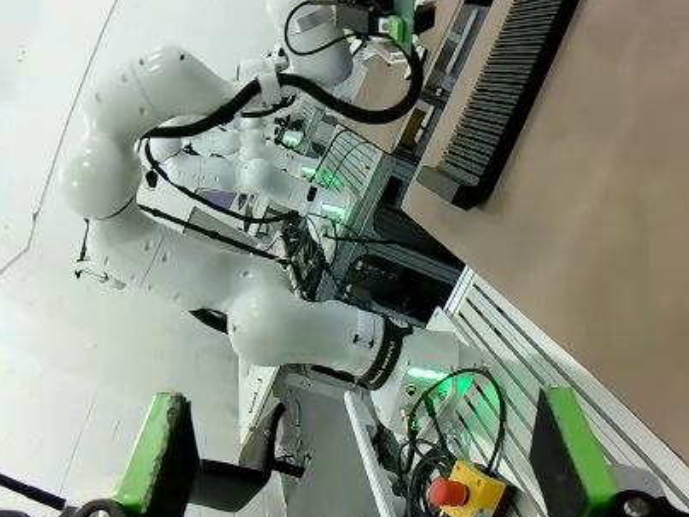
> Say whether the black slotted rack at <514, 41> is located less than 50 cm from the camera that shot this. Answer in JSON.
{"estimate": false}
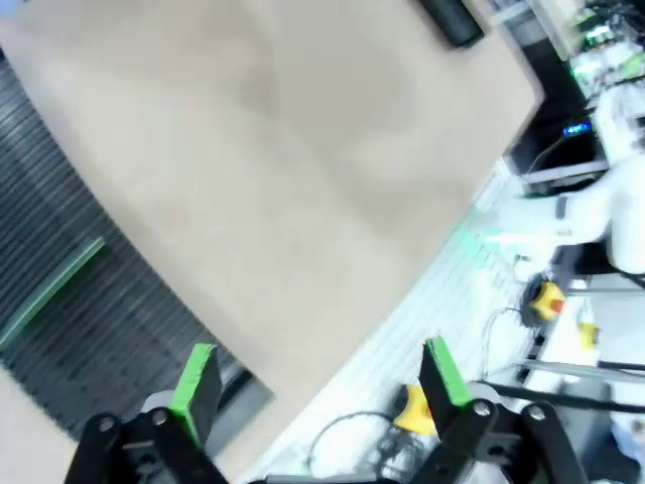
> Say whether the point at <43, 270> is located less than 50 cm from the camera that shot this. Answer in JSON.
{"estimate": true}
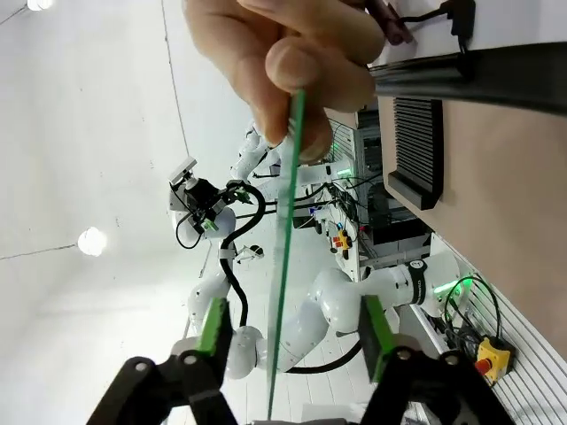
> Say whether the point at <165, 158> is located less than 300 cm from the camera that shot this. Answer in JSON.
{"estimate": false}
